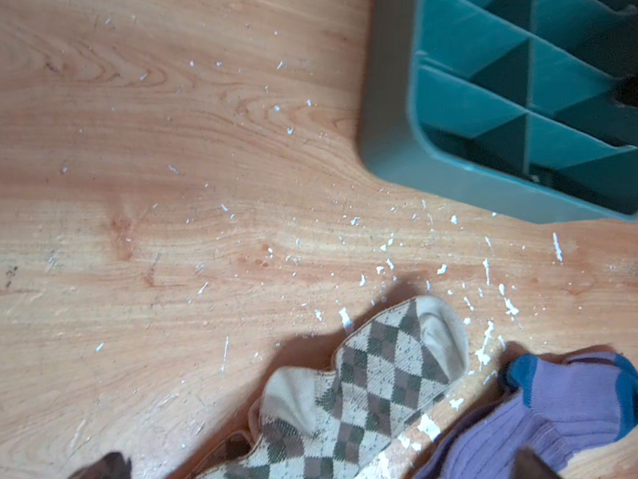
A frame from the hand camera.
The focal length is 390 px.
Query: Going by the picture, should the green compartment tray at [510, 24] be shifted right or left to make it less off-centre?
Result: Left
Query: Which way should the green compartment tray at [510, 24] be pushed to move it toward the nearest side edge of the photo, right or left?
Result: Right
